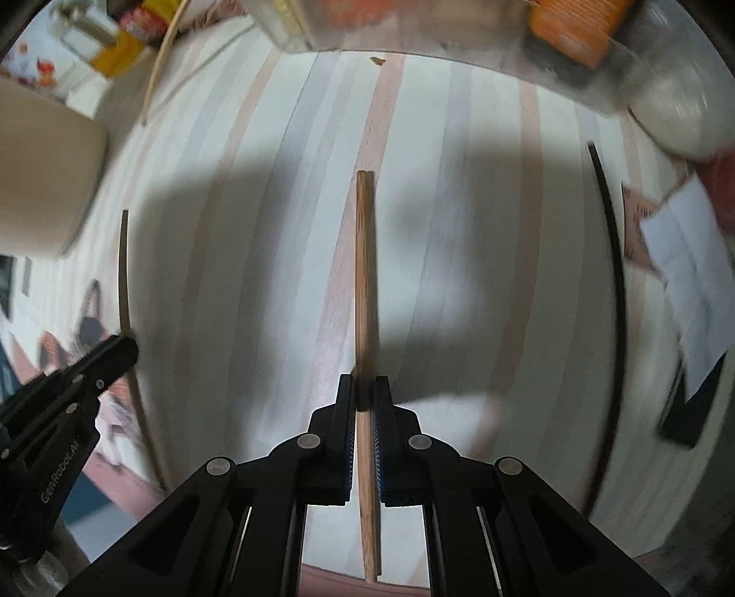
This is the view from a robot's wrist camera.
[request] Can you see whether the surface at (465, 112) or the surface at (399, 473) is farther from the camera?
[reply] surface at (465, 112)
[request] How far away does the surface at (412, 366) sit from the point where this was shot? Report lengths in m. Digits only.
[reply] 0.120
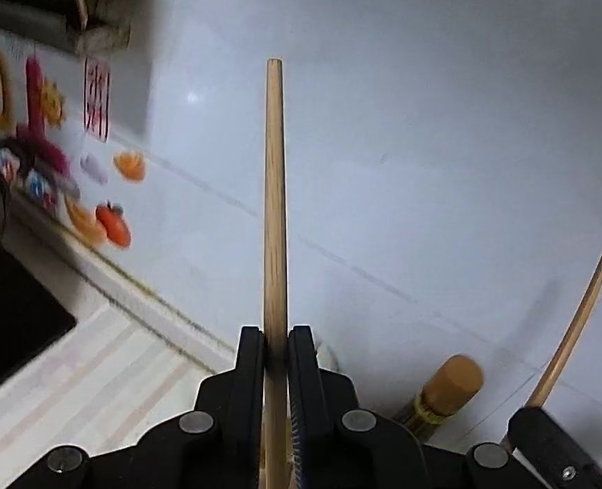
[request] Can you see whether the surface at (61, 99) or the surface at (123, 242) is farther from the camera?
[reply] surface at (123, 242)
[request] How far away does the surface at (550, 186) sit from the point where this was shot? Report lengths in m. Digits only.
[reply] 0.232
